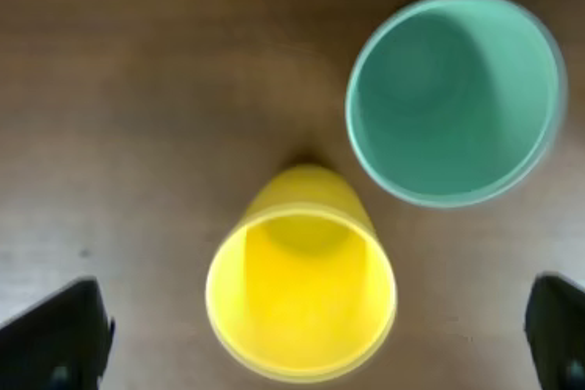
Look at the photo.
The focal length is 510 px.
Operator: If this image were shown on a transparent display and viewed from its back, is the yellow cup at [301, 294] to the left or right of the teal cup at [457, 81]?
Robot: right
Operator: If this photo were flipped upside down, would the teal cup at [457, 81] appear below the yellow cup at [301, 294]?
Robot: yes
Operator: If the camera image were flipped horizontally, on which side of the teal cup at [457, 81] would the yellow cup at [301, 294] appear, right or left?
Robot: right
